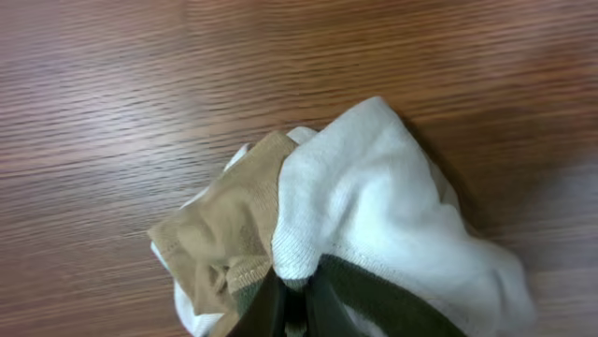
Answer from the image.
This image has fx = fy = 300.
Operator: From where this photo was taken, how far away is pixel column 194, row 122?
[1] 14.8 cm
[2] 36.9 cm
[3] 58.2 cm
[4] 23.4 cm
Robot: [1]
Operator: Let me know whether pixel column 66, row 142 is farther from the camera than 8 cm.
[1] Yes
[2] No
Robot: [1]
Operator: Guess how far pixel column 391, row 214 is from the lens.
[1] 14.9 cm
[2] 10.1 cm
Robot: [2]
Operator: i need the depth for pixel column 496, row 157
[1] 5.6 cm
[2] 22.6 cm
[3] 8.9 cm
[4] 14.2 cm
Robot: [4]
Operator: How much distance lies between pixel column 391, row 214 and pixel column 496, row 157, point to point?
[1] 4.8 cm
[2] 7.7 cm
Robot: [2]
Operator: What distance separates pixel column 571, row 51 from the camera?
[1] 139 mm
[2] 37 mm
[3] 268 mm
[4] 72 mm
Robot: [1]
